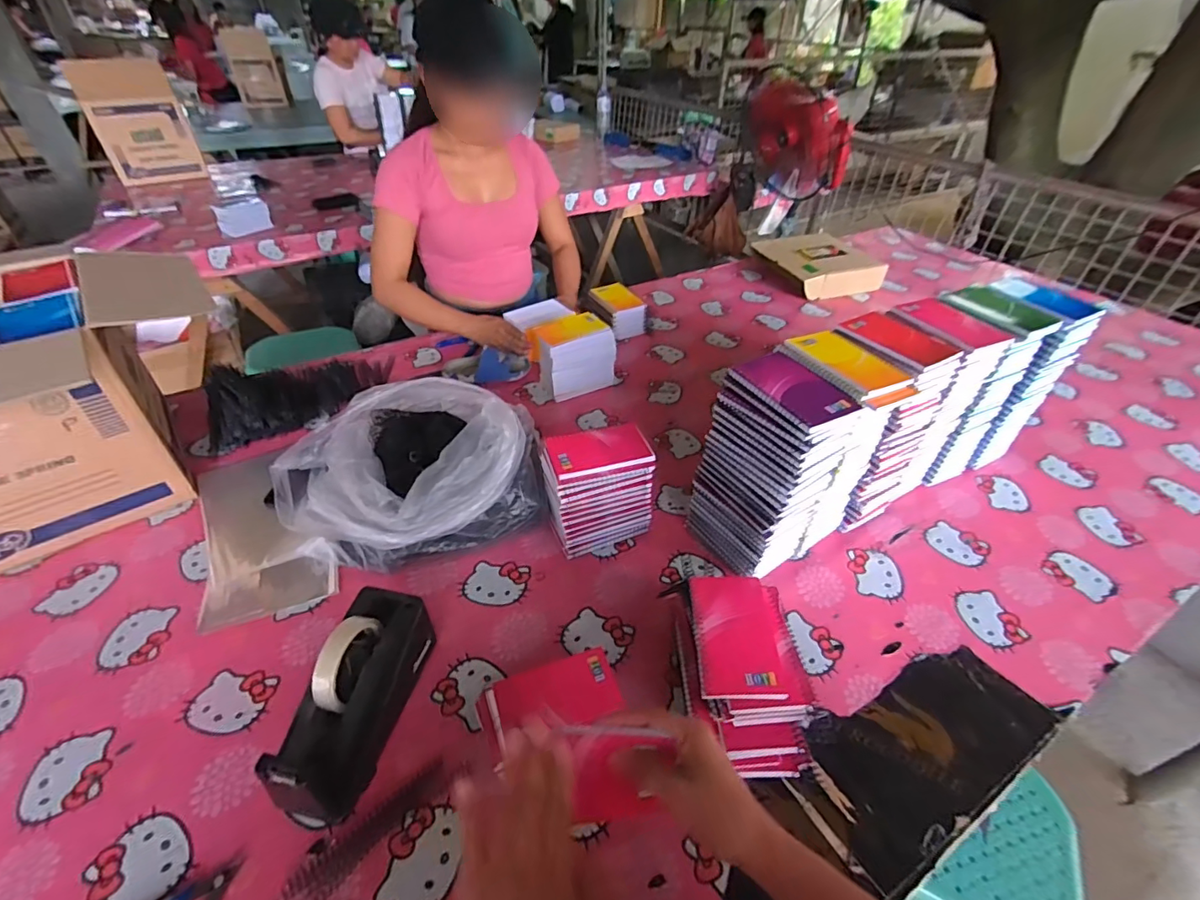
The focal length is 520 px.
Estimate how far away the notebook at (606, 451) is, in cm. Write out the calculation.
Edges: (547, 461), (649, 443)
Real size ≈ 13.8 cm
Apparent size = √((649 - 547)² + (461 - 443)²) = 104 px
Distance = focal length × real size / apparent size = 520 × 13.8 / 104 = 69.0 cm
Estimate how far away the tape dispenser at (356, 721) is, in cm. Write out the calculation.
Edges: (415, 595), (290, 818)
Real size ≈ 26.3 cm
Apparent size = √((415 - 290)² + (818 - 595)²) = 256 px
Distance = focal length × real size / apparent size = 520 × 26.3 / 256 = 53.4 cm
